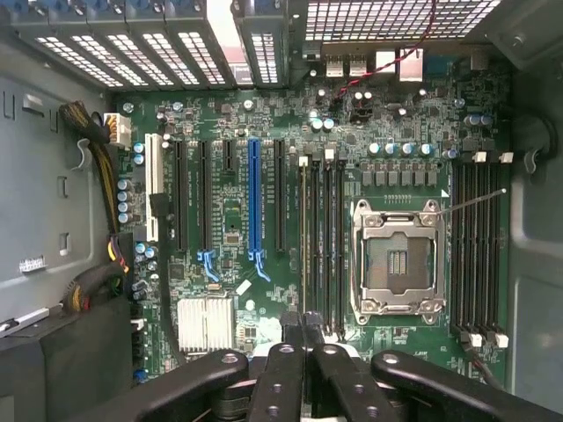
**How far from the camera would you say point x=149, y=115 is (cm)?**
29 centimetres

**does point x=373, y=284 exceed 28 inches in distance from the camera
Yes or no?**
no

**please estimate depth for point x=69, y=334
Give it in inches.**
8 inches

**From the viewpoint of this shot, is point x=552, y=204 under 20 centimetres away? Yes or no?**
no

